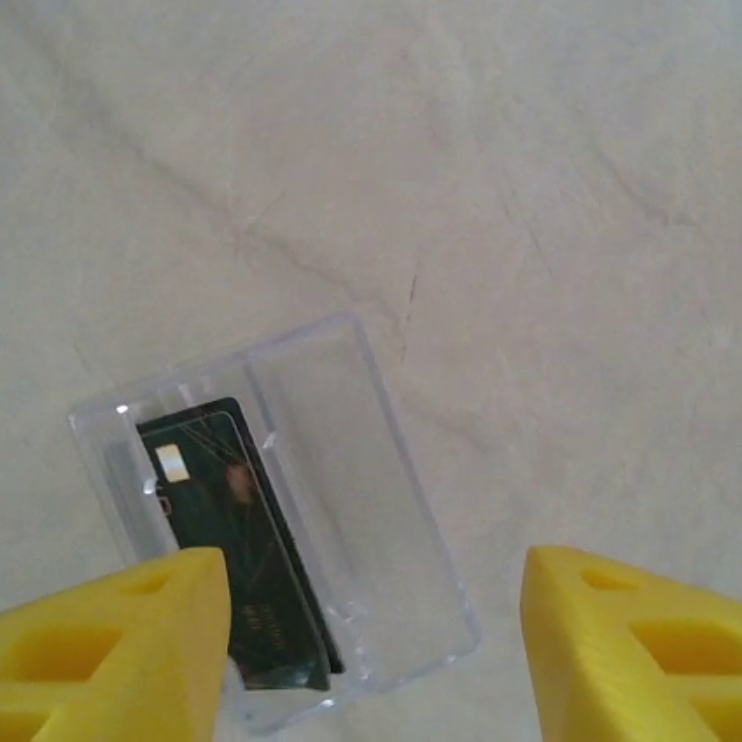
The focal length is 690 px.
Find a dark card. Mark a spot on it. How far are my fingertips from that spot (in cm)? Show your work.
Where the fingertips would meet: pixel (375, 583), depth ≈ 9.3 cm
Dark card: pixel (219, 501), depth ≈ 19.8 cm
Ahead = object depth - fingertip depth = 19.8 - 9.3 = 10.5 cm
Right of the fingertips ≈ -4.3 cm
Down from the fingertips ≈ 1.6 cm
Straight-line distance = sqrt(ahead^2 + right^2 + down^2) = sqrt(10.5^2 + (-4.3)^2 + 1.6^2) = 11.5 cm
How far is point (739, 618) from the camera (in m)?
0.07
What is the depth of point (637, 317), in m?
0.29
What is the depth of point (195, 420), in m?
0.20
